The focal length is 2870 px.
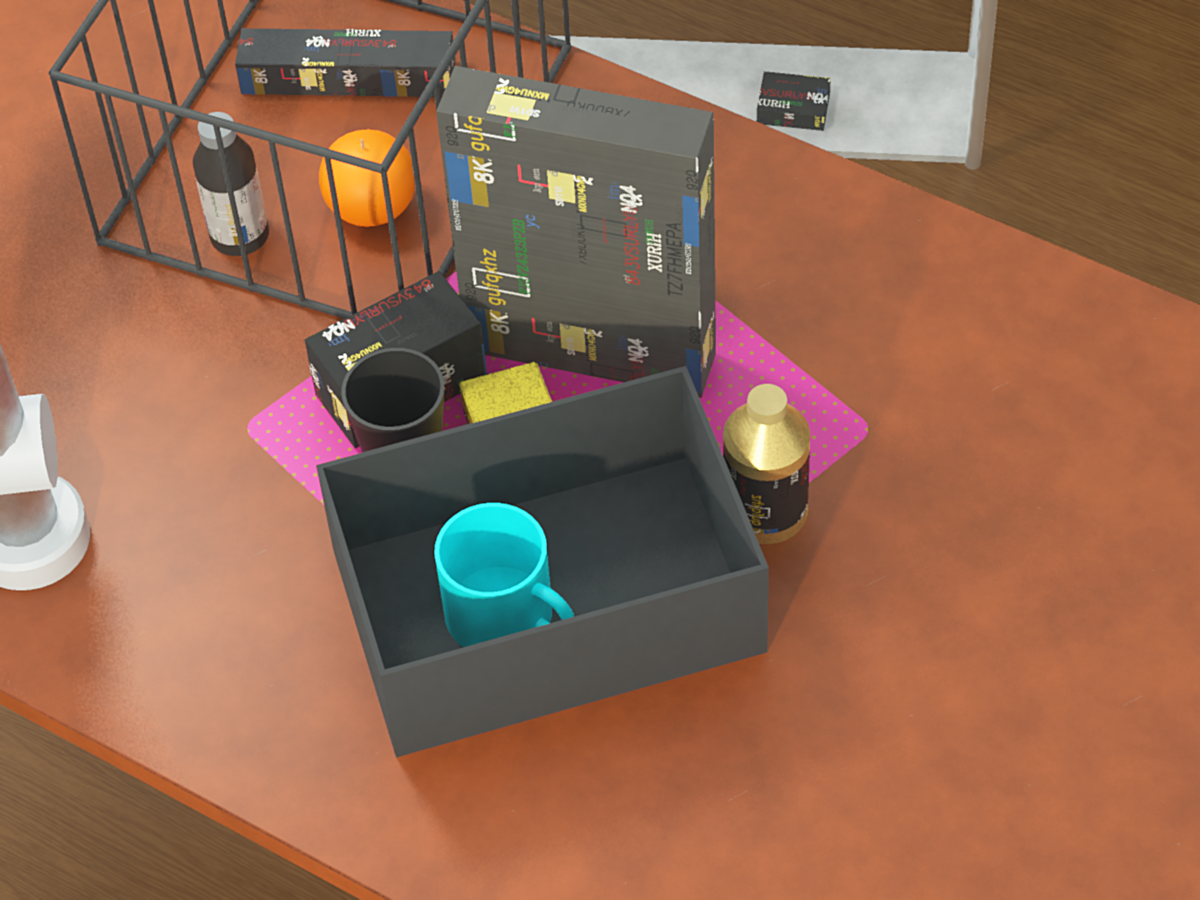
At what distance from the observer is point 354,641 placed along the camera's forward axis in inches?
89.08

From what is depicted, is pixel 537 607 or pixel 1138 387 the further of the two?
pixel 1138 387

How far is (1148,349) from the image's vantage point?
240.0 cm

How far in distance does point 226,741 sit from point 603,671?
0.973 ft

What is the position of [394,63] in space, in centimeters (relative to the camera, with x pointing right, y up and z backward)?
(-18.4, 34.5, -256.9)

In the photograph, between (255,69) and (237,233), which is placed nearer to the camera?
(237,233)

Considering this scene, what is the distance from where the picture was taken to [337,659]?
2.253 metres

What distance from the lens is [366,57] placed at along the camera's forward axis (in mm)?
2574

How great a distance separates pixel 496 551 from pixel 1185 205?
5.599 feet

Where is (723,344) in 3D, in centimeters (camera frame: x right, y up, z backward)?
(10.4, 8.9, -242.0)

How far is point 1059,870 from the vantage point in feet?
6.962

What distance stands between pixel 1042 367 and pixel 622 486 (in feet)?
1.209

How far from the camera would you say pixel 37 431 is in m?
2.189

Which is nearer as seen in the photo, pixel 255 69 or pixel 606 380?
pixel 606 380

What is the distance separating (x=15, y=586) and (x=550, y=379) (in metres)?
0.471

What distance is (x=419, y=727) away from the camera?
7.136ft

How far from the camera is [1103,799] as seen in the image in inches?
84.85
